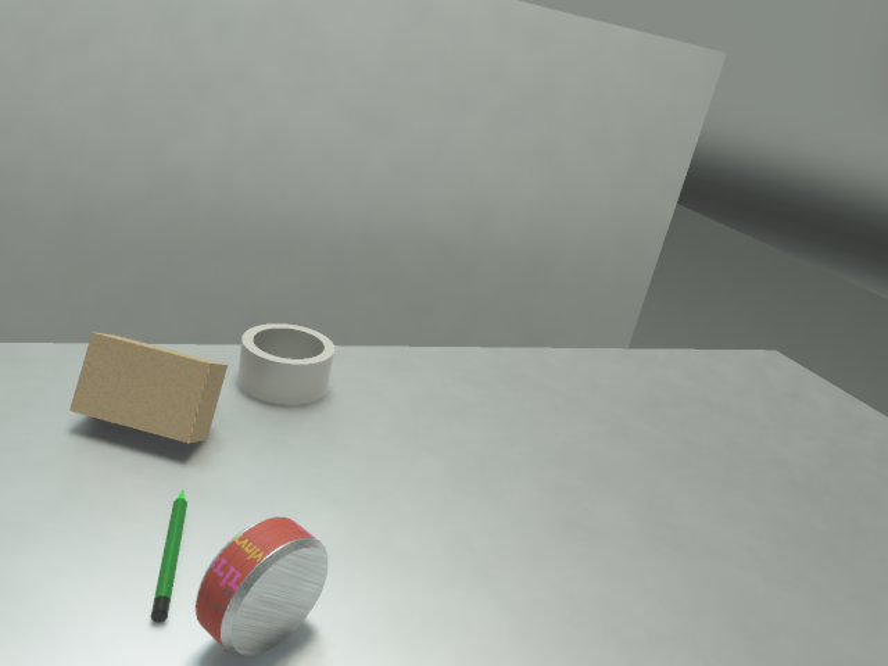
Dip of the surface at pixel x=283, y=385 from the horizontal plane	90°
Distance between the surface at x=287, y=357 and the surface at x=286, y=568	415 mm
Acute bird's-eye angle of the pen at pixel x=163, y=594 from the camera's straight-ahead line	16°
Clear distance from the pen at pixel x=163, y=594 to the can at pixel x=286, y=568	31 mm
